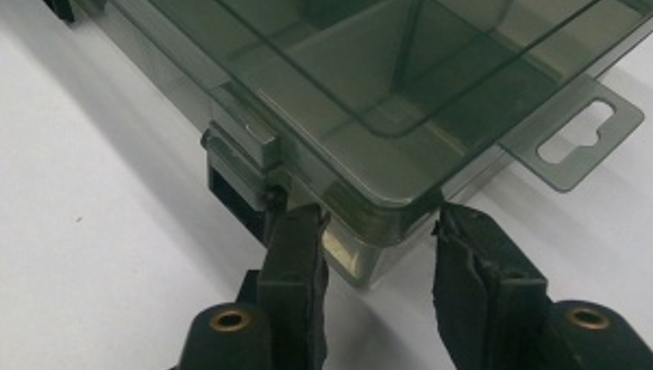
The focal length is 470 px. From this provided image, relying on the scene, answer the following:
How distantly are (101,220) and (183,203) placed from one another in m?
0.02

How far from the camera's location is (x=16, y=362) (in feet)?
0.36

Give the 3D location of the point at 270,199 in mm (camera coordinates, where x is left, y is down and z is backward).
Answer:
(13, 3, -111)

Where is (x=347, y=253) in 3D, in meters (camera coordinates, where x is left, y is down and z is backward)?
(-0.004, 0.015, -0.099)

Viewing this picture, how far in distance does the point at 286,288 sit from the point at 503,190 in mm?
105

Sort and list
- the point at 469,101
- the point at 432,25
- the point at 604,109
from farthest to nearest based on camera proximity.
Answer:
the point at 604,109 > the point at 432,25 > the point at 469,101

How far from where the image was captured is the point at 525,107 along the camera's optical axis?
0.358 ft

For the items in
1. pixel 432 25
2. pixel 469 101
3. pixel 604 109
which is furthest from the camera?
pixel 604 109

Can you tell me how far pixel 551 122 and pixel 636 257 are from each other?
0.06 metres

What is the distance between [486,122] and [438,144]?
0.55 inches

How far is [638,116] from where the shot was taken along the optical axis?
12.5cm

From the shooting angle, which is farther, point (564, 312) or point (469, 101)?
point (469, 101)

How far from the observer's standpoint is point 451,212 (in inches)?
3.60

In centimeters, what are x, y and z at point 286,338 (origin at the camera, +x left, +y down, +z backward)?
(0.6, 2.3, -7.0)

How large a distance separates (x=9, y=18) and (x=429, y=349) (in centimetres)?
18.7

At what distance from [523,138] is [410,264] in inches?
1.82

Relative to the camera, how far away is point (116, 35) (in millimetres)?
162

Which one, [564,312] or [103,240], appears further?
[103,240]

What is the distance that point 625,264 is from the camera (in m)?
0.14

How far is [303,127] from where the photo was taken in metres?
0.10

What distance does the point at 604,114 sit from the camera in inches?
6.95

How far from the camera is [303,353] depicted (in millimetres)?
70
